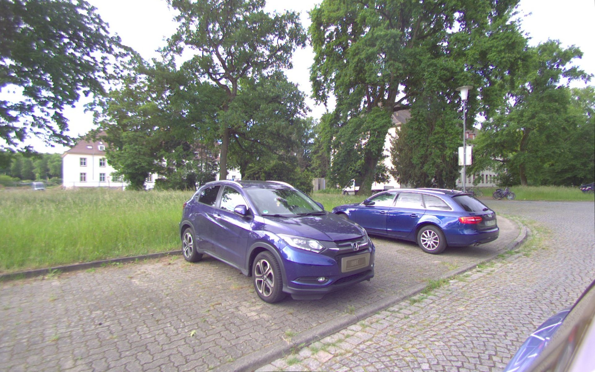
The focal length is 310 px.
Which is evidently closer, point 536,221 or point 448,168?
point 536,221

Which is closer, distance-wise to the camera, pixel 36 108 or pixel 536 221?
pixel 536 221

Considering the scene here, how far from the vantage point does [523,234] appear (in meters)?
9.04

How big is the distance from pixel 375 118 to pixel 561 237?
15.2m

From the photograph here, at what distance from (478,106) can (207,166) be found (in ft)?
112

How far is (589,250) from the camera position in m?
7.10

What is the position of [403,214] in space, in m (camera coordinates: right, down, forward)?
(2.74, 0.76, 7.65)

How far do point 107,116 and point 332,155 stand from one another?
3690 cm

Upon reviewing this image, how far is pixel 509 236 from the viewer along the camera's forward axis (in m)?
8.82

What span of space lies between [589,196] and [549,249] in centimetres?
3052

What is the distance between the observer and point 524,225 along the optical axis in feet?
35.2

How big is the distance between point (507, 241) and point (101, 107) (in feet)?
185

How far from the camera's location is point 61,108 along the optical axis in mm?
22992

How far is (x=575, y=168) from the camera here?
5465 centimetres

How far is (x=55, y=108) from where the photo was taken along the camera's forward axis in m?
21.8

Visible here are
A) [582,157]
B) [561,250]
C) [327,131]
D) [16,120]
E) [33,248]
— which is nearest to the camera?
[33,248]

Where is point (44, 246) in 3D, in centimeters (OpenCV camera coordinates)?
(-464, 114, 573)

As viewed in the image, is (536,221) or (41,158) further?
(41,158)

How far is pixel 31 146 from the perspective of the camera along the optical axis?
23.4 meters

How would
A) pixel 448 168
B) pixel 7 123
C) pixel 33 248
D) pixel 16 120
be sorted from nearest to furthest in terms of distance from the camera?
1. pixel 33 248
2. pixel 16 120
3. pixel 7 123
4. pixel 448 168

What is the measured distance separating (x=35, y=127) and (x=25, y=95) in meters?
2.79

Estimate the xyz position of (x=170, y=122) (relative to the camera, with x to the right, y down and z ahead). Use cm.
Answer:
(-882, -414, 2201)

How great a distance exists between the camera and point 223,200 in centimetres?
623
